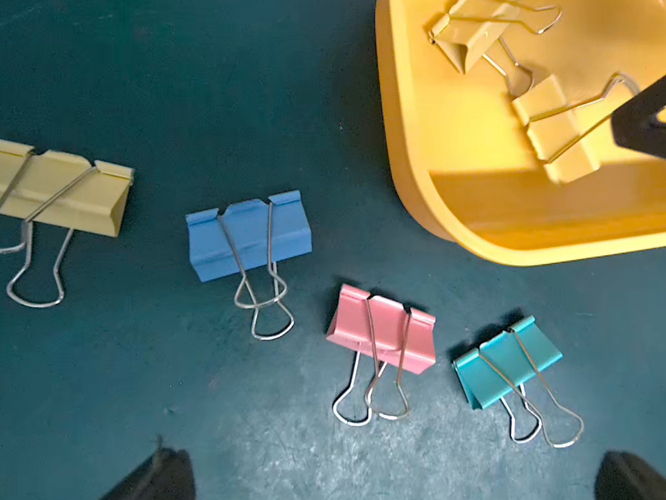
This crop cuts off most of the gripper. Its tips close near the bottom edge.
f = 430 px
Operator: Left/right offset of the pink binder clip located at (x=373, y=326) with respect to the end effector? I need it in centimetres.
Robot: 1.0 cm left.
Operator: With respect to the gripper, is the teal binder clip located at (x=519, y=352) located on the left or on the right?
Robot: Right.
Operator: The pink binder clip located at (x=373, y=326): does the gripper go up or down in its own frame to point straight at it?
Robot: Down.
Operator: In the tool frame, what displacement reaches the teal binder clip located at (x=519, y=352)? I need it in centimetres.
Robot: 6.7 cm right, 7.1 cm down, 11.8 cm forward.
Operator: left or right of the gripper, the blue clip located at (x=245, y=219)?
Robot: Left.
